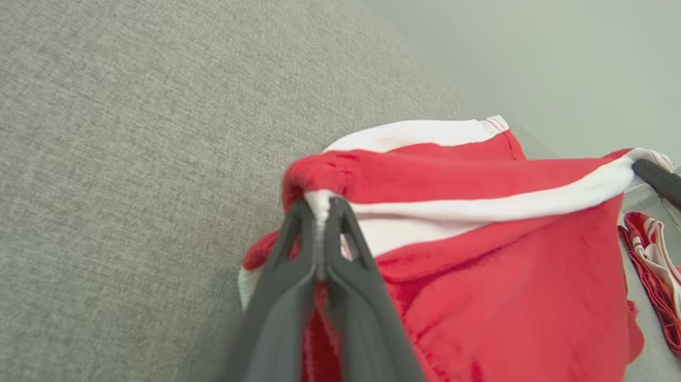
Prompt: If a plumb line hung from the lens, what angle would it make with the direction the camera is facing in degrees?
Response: 49

